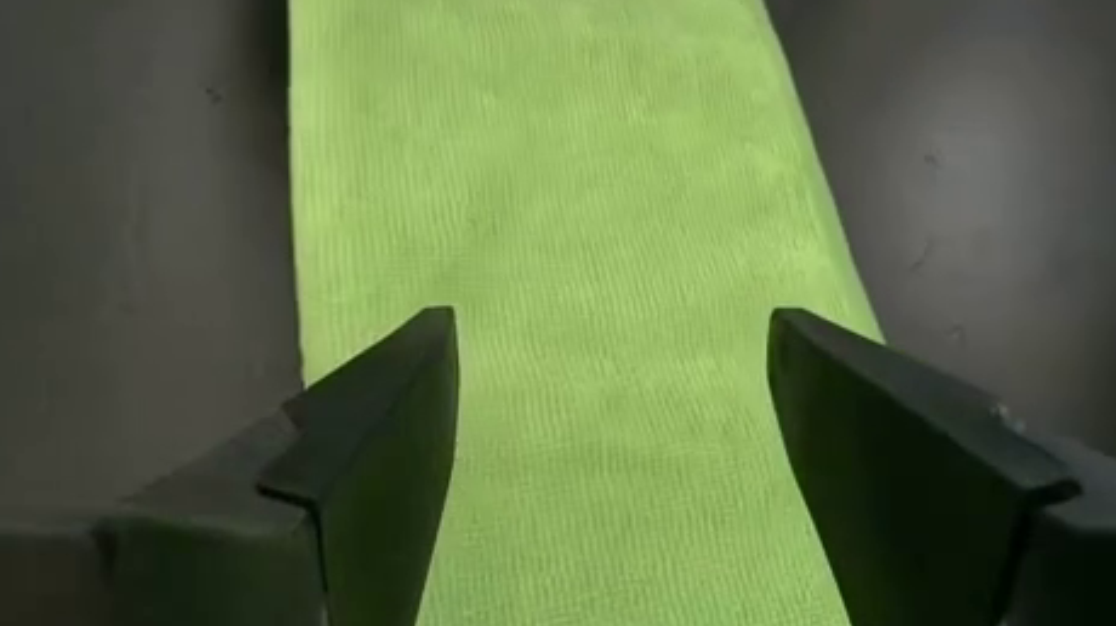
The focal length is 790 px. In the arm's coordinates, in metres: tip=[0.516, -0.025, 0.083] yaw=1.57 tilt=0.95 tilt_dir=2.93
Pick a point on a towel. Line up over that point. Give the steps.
Towel: pixel (542, 141)
Going straight down, the gripper lands at: (490, 494)
Gap right in the picture ≈ 0.008 m
Gap up in the picture ≈ 0.093 m
Picture right, in the arm's axes = (cos(yaw), sin(yaw)) = (cos(1.57), sin(1.57)) = (0.001, 1.000)
Picture up, in the arm's axes = (-sin(yaw), cos(yaw)) = (-1.000, 0.001)
Move = gap right × picture right + gap up × picture up = 0.008 × (0.001, 1.000) + 0.093 × (-1.000, 0.001) = (-0.093, 0.008) m
Goal = tip + move = (0.516, -0.025) + (-0.093, 0.008) = (0.423, -0.017) m
Distance to move = √((-0.093)² + 0.008²) = 0.093 m
Lined up before moving (within 0.02 m)? 0.093 ≥ 0.02, so no
